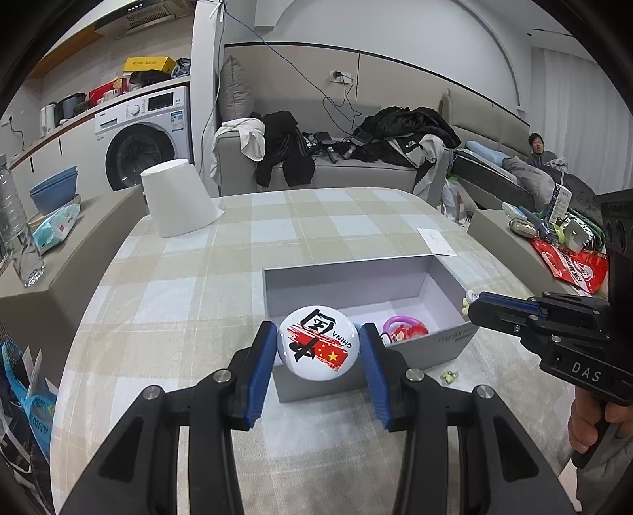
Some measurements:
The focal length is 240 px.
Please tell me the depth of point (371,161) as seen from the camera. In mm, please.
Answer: 1257 mm
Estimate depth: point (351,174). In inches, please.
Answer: 46.1 in
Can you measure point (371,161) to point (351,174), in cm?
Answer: 20.2 cm
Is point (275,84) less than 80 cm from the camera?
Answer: nope
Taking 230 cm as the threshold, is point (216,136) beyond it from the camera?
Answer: nope
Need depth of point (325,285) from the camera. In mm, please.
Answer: 237 mm
